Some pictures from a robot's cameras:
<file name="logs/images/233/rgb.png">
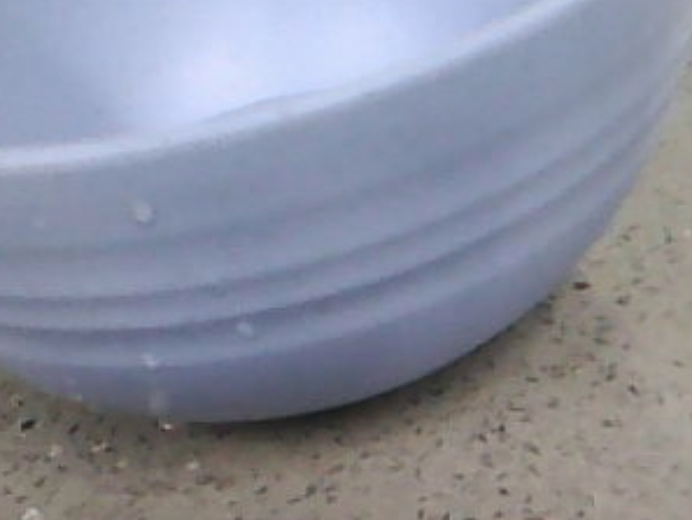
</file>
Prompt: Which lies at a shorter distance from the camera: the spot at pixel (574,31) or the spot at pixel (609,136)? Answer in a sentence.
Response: The spot at pixel (574,31) is closest.

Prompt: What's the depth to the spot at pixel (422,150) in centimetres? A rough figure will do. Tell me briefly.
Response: 13cm from the camera.

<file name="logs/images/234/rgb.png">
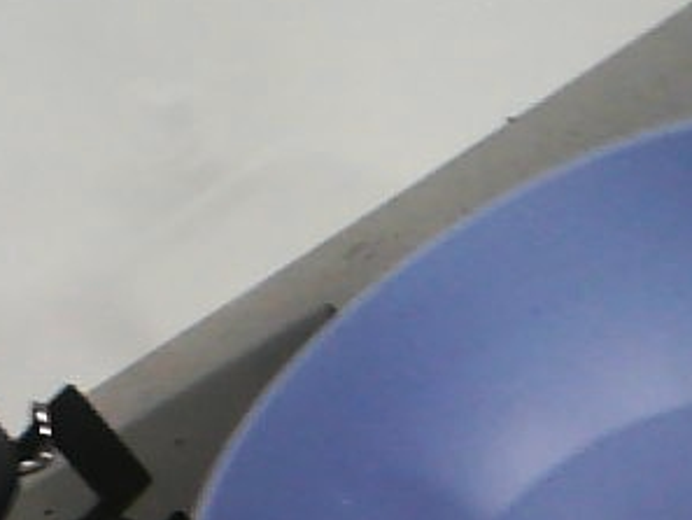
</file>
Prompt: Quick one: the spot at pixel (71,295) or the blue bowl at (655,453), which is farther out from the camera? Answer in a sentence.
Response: It's the spot at pixel (71,295).

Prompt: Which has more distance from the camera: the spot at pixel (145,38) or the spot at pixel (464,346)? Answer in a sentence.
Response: It's the spot at pixel (145,38).

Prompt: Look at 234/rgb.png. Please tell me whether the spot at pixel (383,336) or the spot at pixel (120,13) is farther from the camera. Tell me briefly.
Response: The spot at pixel (120,13), by depth.

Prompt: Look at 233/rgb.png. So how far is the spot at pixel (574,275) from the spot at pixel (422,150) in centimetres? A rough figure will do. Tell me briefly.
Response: Close to 9cm.

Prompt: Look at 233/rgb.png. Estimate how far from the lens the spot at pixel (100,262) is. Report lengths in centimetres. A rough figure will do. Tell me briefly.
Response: Maybe 13cm.

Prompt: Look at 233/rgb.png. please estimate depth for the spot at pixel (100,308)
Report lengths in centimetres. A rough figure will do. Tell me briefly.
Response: Looks like 14cm.

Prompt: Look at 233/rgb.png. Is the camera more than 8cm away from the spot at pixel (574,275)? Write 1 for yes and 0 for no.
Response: 1

